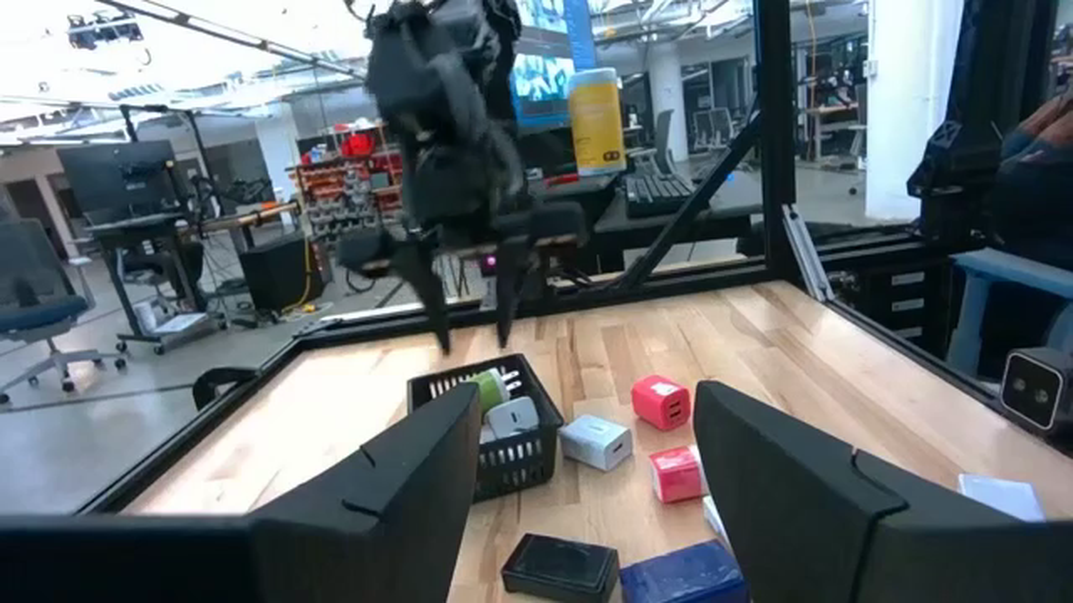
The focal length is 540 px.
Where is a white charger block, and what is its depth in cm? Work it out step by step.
Pixel: (597, 441)
Endpoints: (588, 463), (603, 418)
Apparent span = √((603 - 588)² + (463 - 418)²) = 47 px
Actual span ≈ 3.7 cm
Depth = focal length × actual span / apparent span = 540 × 3.7 / 47 = 42.5 cm
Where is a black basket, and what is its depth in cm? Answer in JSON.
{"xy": [515, 461], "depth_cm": 39.2}
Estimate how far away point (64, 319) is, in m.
2.742
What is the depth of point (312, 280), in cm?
381.5
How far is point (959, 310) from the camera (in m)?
0.766
